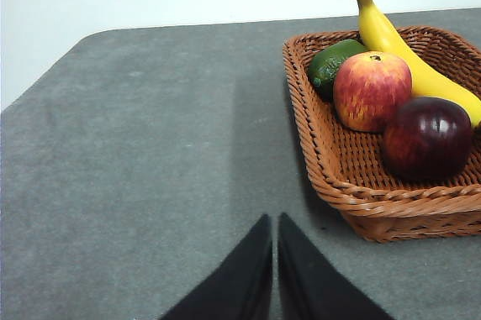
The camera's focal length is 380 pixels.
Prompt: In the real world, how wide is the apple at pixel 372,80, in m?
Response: The true width of the apple at pixel 372,80 is 0.067 m.

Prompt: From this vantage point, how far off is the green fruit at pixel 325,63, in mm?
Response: The distance from the camera to the green fruit at pixel 325,63 is 390 mm.

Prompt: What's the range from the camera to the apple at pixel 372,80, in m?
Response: The estimated depth of the apple at pixel 372,80 from the camera is 0.322 m.

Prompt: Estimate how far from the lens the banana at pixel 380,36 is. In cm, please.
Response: The z-distance from the camera to the banana at pixel 380,36 is 40.0 cm.

